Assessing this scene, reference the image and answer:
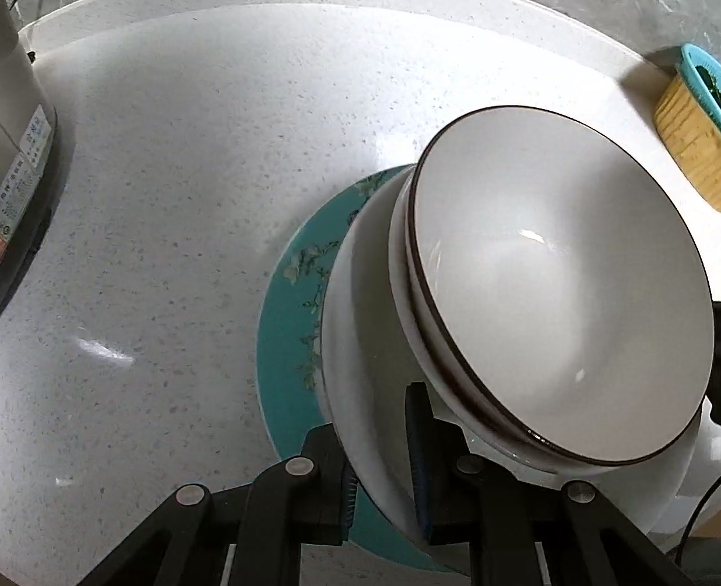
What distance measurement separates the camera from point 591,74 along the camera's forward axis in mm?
384

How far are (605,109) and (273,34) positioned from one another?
41.8 centimetres

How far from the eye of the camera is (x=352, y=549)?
0.157 m

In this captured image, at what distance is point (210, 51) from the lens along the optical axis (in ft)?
0.912

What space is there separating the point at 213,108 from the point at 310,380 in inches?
9.13

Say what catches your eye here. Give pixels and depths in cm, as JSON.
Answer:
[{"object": "brown-rimmed bowl", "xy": [564, 280], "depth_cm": 13.5}, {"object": "teal flowered plate", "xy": [290, 303], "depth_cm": 16.8}, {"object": "white speckled counter", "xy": [173, 210], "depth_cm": 21.2}, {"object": "larger white bowl", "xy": [366, 350], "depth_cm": 10.2}]

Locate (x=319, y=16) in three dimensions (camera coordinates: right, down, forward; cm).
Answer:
(-5.2, -31.5, 32.1)

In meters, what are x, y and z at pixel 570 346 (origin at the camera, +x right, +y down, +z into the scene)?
(0.085, 0.021, 0.127)

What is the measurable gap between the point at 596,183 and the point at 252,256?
185mm

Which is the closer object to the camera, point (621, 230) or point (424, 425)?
point (424, 425)

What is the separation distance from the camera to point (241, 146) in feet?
0.775

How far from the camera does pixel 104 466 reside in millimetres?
152

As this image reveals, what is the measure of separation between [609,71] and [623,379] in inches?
21.94

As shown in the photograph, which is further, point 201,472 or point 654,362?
point 201,472

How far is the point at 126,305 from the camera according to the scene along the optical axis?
18.6cm

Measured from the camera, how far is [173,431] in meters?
0.167

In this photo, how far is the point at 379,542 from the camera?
4.99 inches

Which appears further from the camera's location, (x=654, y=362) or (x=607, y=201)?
(x=607, y=201)
